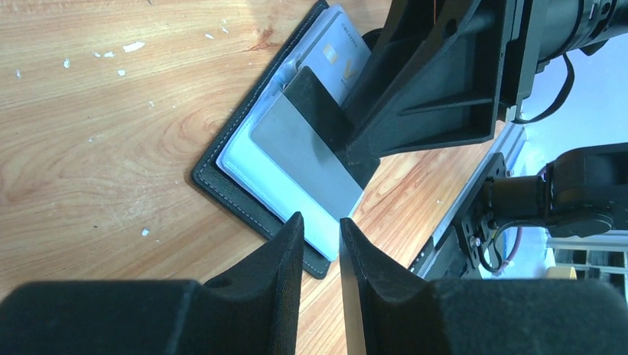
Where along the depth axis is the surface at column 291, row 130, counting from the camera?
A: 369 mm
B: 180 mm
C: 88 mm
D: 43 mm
B
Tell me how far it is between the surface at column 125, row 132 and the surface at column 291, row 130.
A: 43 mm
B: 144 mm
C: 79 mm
C
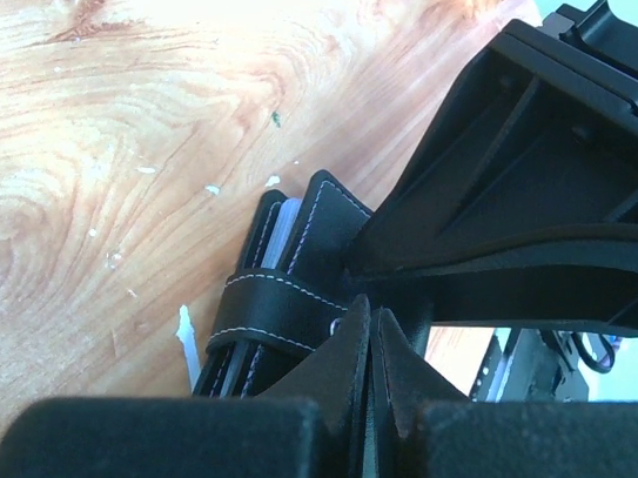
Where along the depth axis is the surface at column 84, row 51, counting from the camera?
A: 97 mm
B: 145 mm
B
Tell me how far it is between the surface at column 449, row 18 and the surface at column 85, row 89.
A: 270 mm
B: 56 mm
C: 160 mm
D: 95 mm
A
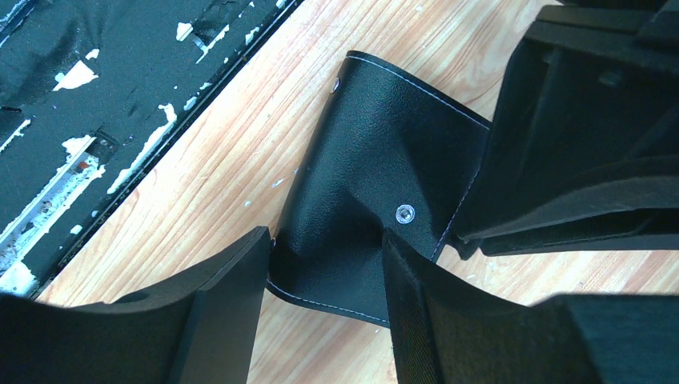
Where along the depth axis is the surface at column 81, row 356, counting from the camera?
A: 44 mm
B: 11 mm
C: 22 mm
A
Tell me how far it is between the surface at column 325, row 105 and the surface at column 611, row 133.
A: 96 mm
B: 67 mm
A
